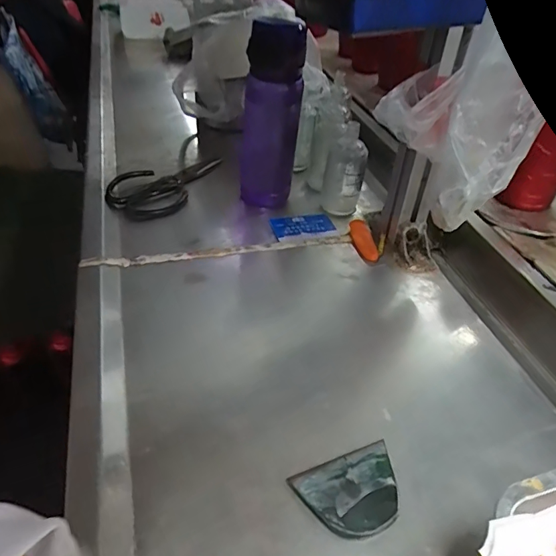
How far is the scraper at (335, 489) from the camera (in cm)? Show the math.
Endpoints: (286, 482), (384, 441)
Real size ≈ 7.9 cm
Size in the image = √((384 - 286)² + (482 - 441)²) = 106 px
Focal length ≈ 460 px
Depth = focal length × real size / size in the image = 460 × 7.9 / 106 = 34.3 cm
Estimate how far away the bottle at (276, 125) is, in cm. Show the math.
Endpoints: (278, 17), (266, 208)
Real size ≈ 24.3 cm
Size in the image = √((278 - 266)² + (208 - 17)²) = 191 px
Depth = focal length × real size / size in the image = 460 × 24.3 / 191 = 58.5 cm
